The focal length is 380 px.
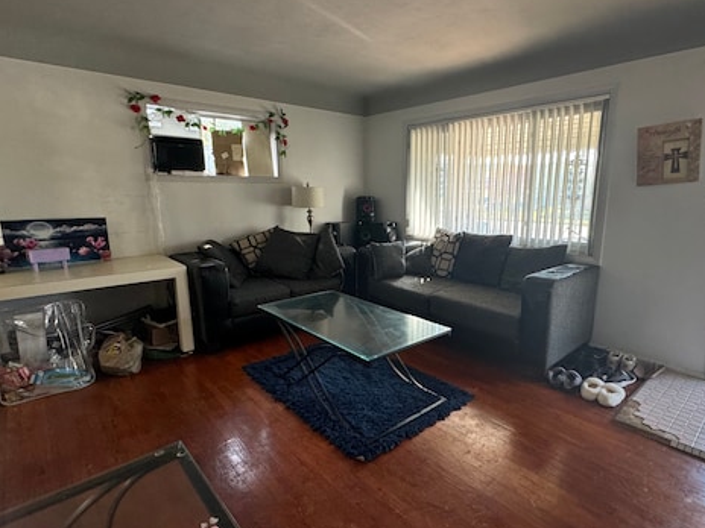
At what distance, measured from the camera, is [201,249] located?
11.6ft

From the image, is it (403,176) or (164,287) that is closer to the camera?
(164,287)

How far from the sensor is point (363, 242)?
4471 millimetres

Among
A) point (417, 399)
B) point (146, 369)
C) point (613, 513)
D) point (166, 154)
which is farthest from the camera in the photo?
point (166, 154)

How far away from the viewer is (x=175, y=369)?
113 inches

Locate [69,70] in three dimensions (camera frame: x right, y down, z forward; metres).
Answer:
(-2.09, -1.45, 3.11)

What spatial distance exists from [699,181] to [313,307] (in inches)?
106

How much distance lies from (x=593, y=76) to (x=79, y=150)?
396 centimetres

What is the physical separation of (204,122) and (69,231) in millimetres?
1448

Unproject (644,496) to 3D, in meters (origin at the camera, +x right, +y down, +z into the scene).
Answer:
(1.26, 1.00, 1.50)

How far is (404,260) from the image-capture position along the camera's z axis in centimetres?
378

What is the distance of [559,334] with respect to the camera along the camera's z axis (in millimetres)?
2505

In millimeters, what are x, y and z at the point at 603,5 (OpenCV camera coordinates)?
(1481, -1513, 2129)

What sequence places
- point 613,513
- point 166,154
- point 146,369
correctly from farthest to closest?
point 166,154
point 146,369
point 613,513

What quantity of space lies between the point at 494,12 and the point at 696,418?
8.74 ft

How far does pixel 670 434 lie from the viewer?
6.07 ft

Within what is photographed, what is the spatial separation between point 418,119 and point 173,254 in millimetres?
2794

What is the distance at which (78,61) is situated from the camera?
3.13 m

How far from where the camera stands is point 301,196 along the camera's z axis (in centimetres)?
400

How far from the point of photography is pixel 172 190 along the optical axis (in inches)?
142

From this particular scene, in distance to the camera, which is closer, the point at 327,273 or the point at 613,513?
the point at 613,513

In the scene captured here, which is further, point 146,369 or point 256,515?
point 146,369

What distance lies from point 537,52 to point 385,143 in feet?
6.41
